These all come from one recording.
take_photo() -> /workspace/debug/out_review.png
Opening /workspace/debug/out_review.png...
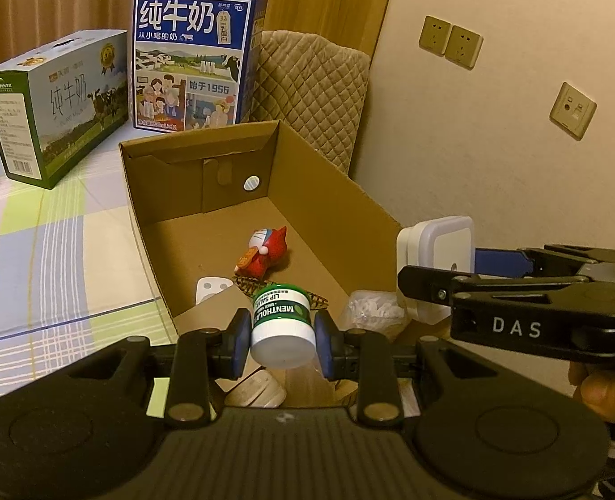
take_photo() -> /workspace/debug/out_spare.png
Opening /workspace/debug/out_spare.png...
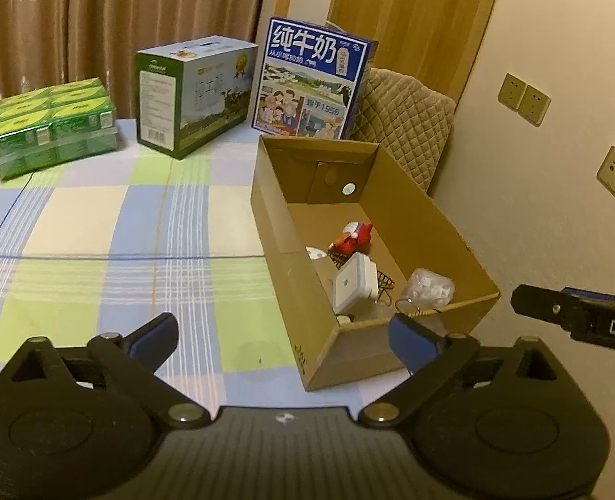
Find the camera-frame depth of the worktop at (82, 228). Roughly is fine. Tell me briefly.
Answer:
About 42 centimetres.
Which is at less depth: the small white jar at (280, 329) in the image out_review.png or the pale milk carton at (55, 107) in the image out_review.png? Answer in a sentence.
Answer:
The small white jar is nearer.
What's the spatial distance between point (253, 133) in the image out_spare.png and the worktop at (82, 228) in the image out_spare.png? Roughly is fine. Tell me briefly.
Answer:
Approximately 46 centimetres.
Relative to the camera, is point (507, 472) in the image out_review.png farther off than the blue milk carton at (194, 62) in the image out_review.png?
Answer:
no
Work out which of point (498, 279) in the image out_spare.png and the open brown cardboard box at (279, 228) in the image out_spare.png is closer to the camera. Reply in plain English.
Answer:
The open brown cardboard box at (279, 228) in the image out_spare.png, it seems.
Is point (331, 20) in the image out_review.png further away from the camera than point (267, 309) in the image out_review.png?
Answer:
yes
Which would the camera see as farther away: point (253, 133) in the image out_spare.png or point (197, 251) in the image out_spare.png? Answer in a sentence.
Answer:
I'd go with point (253, 133) in the image out_spare.png.
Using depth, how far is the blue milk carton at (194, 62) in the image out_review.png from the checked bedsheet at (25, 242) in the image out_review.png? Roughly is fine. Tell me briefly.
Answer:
About 40 centimetres.
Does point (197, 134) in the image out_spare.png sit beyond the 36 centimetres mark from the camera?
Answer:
yes
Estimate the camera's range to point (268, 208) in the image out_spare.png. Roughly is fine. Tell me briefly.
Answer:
Depth: 43 centimetres.
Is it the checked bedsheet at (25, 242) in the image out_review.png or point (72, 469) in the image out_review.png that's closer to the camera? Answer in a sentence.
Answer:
It looks like point (72, 469) in the image out_review.png is nearer.
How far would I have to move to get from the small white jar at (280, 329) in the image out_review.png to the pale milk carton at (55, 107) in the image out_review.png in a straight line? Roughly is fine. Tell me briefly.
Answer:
approx 49 centimetres
